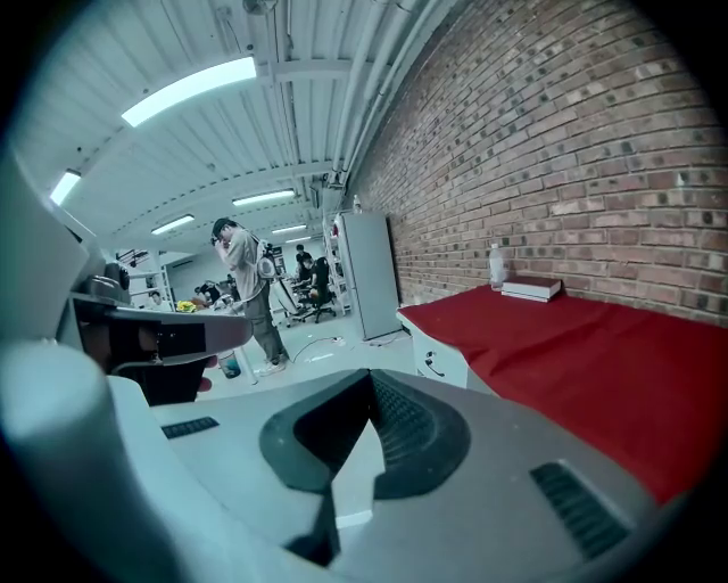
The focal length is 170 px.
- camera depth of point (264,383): 1.4 metres.
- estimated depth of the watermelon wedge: Watermelon wedge not visible.
